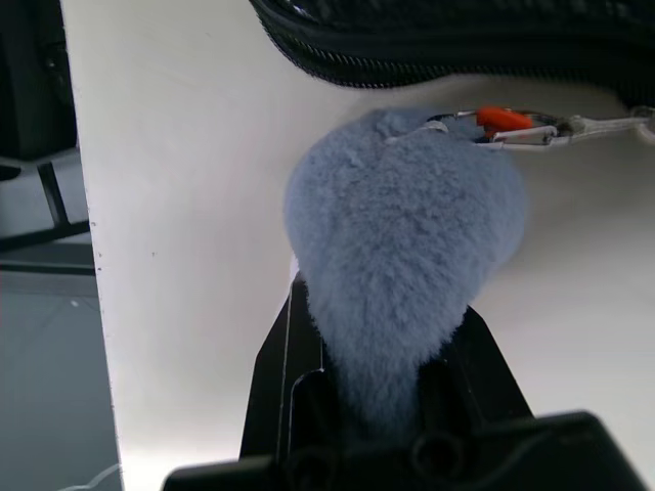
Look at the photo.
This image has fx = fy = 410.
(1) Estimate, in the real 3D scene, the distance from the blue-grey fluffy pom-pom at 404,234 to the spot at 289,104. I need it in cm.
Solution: 6.4 centimeters
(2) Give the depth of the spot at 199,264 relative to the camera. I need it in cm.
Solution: 12.9 centimeters
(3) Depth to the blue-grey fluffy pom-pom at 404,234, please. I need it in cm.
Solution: 6.2 centimeters
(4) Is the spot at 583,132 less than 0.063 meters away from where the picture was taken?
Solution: No
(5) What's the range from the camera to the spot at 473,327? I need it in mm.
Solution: 61 millimeters
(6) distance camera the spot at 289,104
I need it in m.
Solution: 0.110 meters
